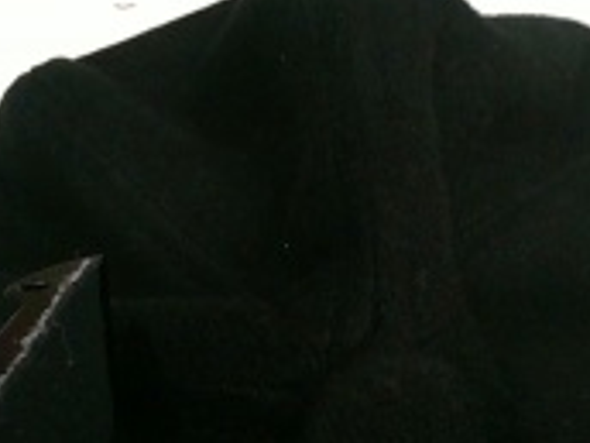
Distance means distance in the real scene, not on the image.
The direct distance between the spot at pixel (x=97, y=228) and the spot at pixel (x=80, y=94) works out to 3.3 centimeters.
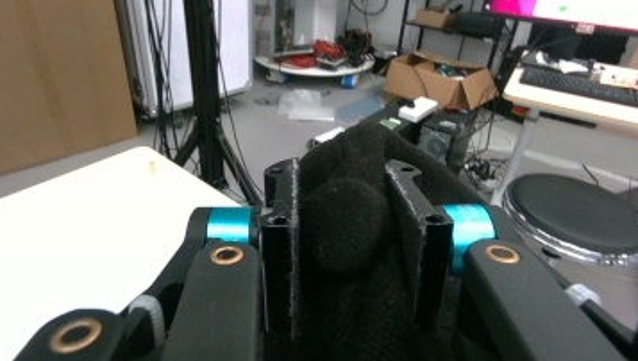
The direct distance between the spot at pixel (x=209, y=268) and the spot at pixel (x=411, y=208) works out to 4.4 centimeters.
